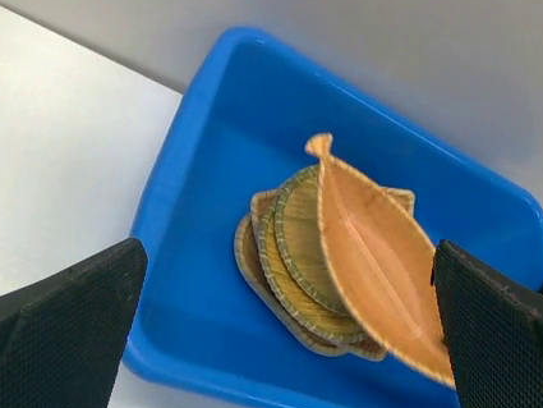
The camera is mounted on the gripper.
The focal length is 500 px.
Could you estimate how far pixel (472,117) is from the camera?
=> 60.9 centimeters.
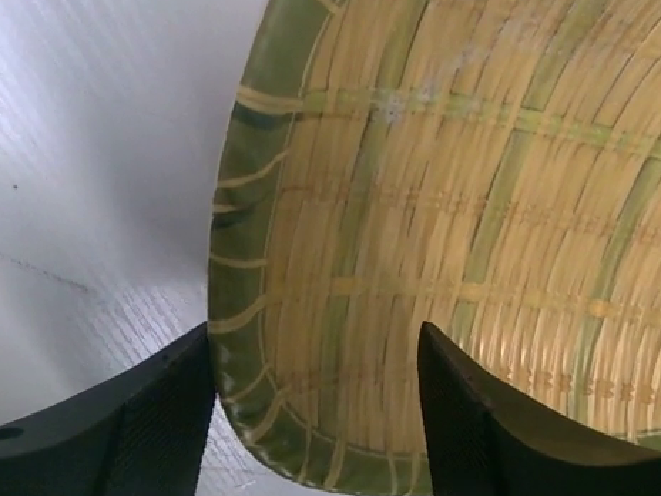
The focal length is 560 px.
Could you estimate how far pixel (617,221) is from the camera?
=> 15.8 centimeters.
